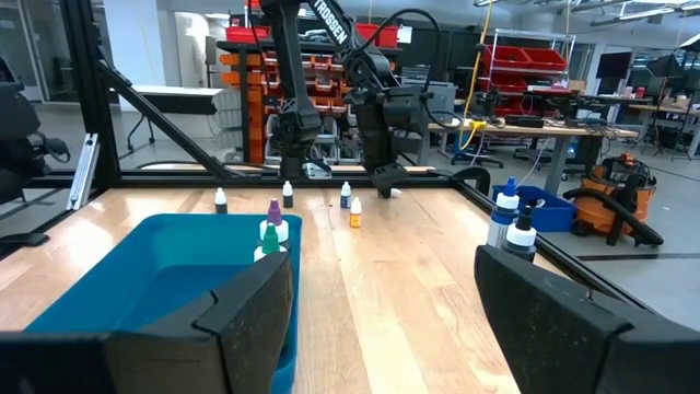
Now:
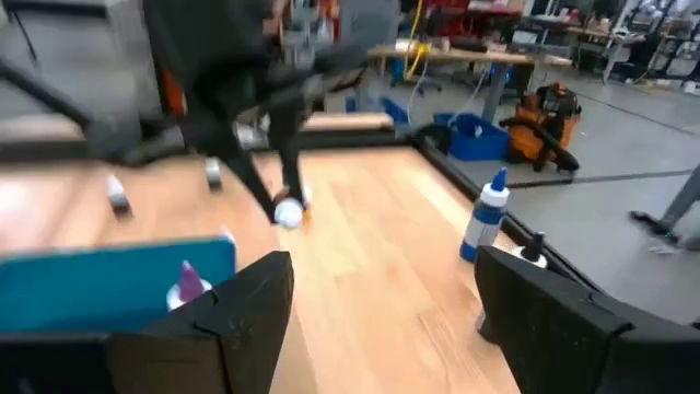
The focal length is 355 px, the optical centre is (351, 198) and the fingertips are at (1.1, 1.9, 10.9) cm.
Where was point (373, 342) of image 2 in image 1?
[400, 299]
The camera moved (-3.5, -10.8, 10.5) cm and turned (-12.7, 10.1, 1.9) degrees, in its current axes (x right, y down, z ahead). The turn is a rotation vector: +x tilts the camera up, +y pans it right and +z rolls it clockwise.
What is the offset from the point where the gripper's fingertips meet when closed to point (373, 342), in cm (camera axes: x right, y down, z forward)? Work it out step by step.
Same point in image 1: (400, 299)
Lens distortion: small
Corrected for the turn = (400, 299) rotated by (12.7, -10.1, -1.9) degrees = (338, 216)
Disparity in y = 216 − 342 = -126 px
Pixels from centre = 216 − 198 = 18 px
Depth = (focal length × move down − pixels from centre × move ahead) / disparity = (355 × (-10.8) − 18 × 10.5) / (-126) = (-3834 − 189) / (-126) = -4023 / (-126) = 31.9 cm
Right of the camera = (x − centre x) × depth / focal length = (373 − 351) × 31.9 / 355 = 2.0 cm
Down from the camera = (y − centre y) × depth / focal length = (342 − 198) × 31.9 / 355 = 12.9 cm
Offset = (right, down, depth) − fingertips = (2.0, 12.9, 31.9) − (1.1, 1.9, 10.9) = (0.9, 11.0, 21.0) cm
Between the fingers? no
